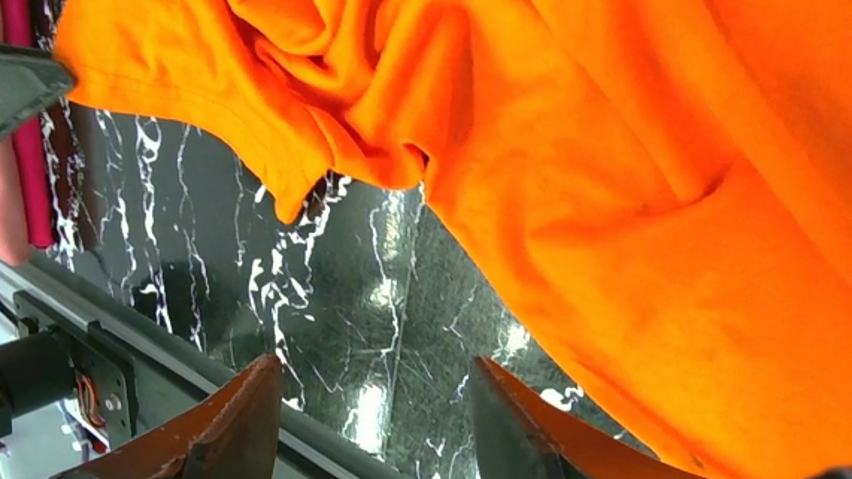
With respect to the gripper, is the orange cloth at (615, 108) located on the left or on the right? Right!
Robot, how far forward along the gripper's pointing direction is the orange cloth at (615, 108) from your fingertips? Looks like 8.0 centimetres.
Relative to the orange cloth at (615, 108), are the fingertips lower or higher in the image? In the image, the fingertips appear lower than the orange cloth at (615, 108).
